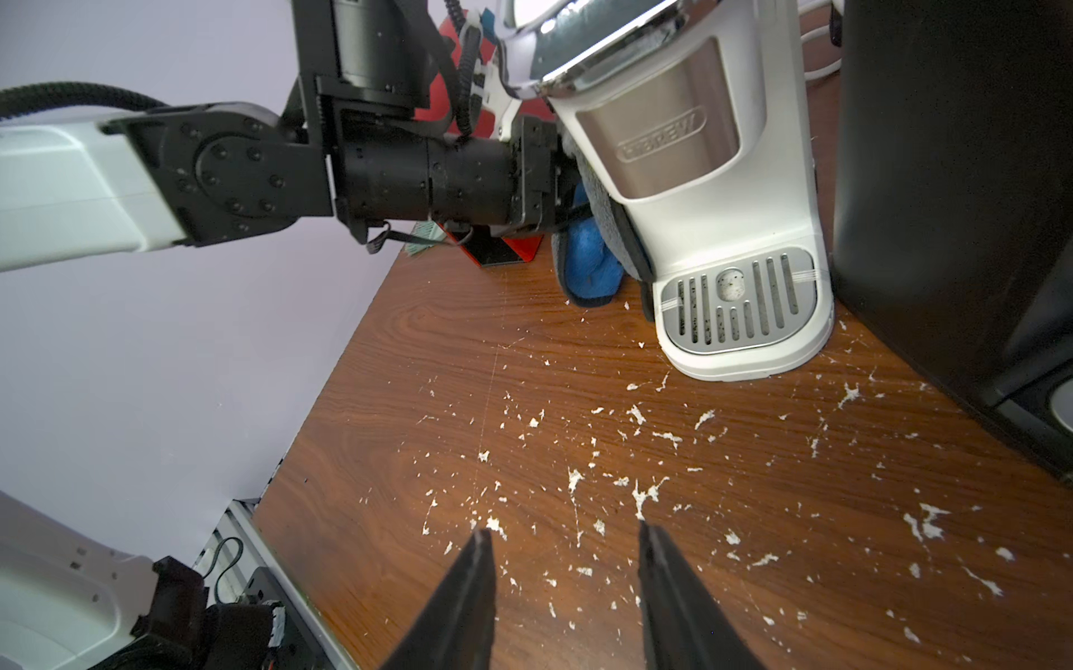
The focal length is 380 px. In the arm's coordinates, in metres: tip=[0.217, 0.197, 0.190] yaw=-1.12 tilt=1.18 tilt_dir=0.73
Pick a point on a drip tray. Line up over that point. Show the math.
Drip tray: pixel (735, 305)
Where the gripper would land: (726, 598)
Gap right in the image: about 0.053 m
Gap up in the image: about 0.159 m
Image right, in the arm's axes = (cos(yaw), sin(yaw)) = (cos(-1.12), sin(-1.12)) = (0.436, -0.900)
Image up, in the arm's axes = (-sin(yaw), cos(yaw)) = (0.900, 0.436)
Move = gap right * image right + gap up * image up = 0.053 * (0.436, -0.900) + 0.159 * (0.900, 0.436) = (0.166, 0.022) m
Goal = tip + move = (0.217, 0.197) + (0.166, 0.022) = (0.383, 0.219) m
Length of the move = sqrt(0.166^2 + 0.022^2) = 0.167 m
Already lined up (within 0.02 m)? 0.167 >= 0.02, so no
